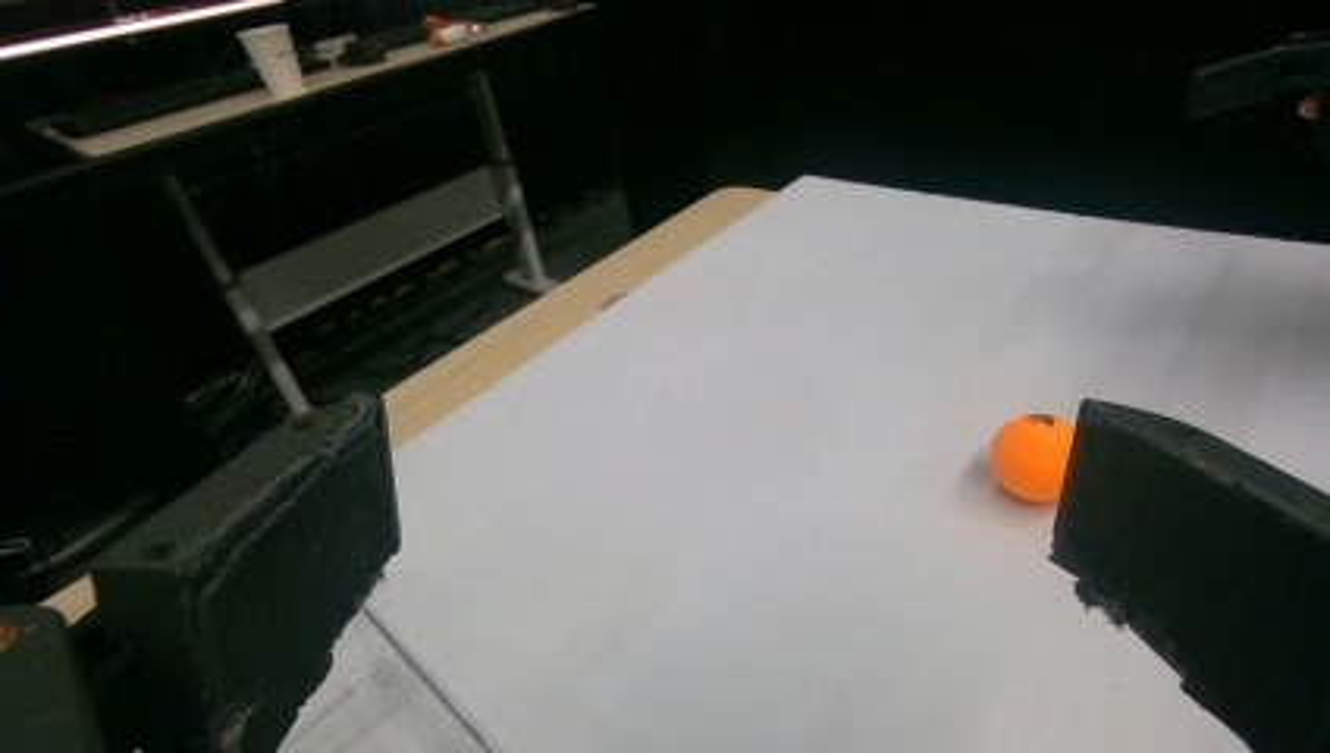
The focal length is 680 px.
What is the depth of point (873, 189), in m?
0.629
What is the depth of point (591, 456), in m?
0.394
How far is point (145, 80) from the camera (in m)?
1.336
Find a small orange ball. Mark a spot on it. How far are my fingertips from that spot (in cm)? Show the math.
Where the fingertips would meet: at (723, 422), depth ≈ 11.4 cm
Small orange ball: at (1033, 440), depth ≈ 30.2 cm
Ahead = object depth - fingertip depth = 30.2 - 11.4 = 18.8 cm
Right of the fingertips ≈ 15.4 cm
Down from the fingertips ≈ 2.1 cm
Distance = sqrt(ahead^2 + right^2 + down^2) = sqrt(18.8^2 + 15.4^2 + 2.1^2) = 24.4 cm
